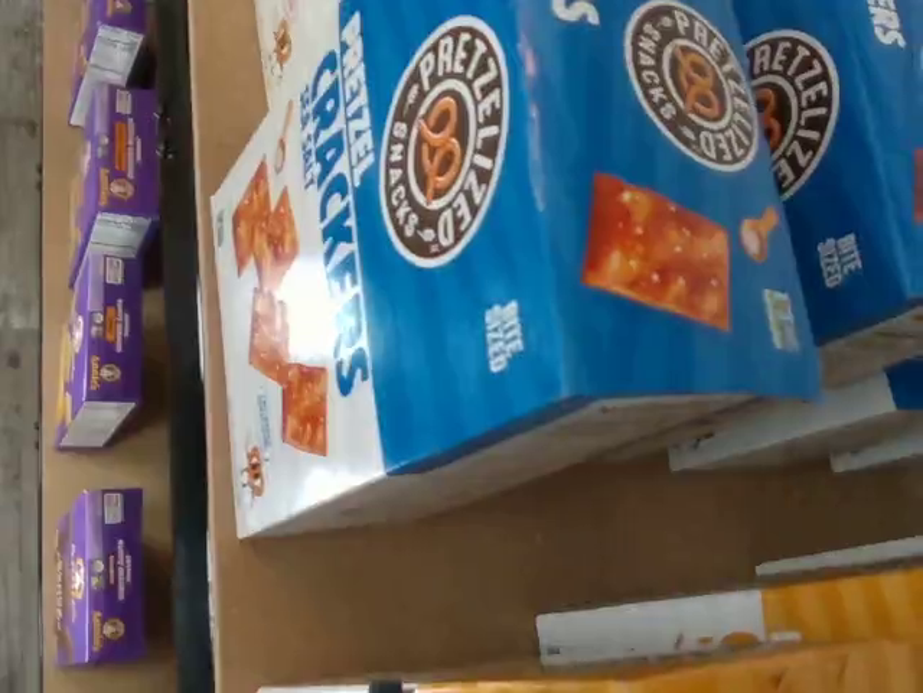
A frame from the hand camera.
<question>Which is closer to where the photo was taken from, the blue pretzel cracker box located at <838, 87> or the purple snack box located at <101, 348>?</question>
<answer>blue pretzel cracker box</answer>
